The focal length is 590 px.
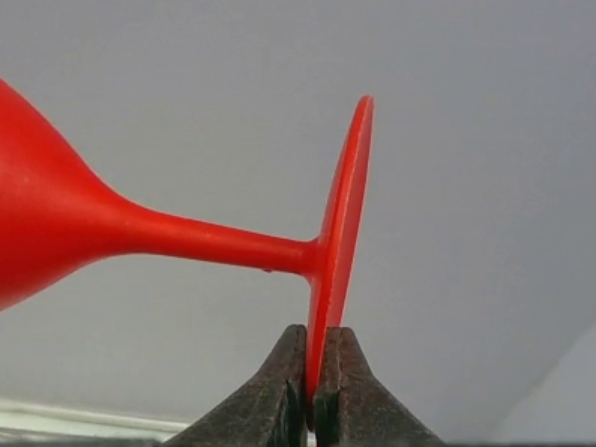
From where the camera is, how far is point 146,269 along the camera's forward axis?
515 mm

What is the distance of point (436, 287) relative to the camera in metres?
0.526

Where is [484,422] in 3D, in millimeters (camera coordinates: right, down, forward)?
(224, 239, 681)

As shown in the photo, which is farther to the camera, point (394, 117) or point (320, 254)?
point (394, 117)

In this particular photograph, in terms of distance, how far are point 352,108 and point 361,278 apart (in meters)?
0.168

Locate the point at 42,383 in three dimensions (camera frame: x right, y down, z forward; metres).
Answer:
(-0.264, 0.166, 0.621)

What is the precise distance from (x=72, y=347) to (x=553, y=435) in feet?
1.636

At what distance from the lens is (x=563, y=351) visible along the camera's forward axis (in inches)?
23.15

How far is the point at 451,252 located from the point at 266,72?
0.220 meters

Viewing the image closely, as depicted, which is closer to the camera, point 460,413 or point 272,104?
point 272,104

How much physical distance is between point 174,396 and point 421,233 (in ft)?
1.094

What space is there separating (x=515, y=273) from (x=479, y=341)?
0.325ft

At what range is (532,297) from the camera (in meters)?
0.534

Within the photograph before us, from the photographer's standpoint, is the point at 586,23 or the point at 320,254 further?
the point at 586,23

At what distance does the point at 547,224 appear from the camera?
474mm

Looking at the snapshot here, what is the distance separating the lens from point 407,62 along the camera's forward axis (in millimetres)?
387

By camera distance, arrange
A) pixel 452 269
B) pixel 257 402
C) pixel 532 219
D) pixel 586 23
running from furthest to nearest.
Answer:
pixel 452 269 > pixel 532 219 > pixel 586 23 > pixel 257 402

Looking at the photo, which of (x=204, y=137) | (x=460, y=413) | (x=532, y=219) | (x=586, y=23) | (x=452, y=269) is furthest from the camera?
(x=460, y=413)

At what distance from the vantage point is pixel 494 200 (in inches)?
18.07

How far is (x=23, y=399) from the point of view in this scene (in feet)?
2.095

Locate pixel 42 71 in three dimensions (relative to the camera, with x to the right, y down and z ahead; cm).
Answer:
(-16.3, -9.7, 39.9)

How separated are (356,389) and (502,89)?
1.136 feet

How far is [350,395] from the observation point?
0.311ft
